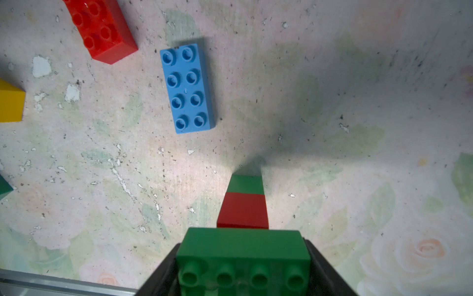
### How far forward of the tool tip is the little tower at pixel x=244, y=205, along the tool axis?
About 32 mm.

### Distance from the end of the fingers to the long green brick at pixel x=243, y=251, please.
About 21 mm.

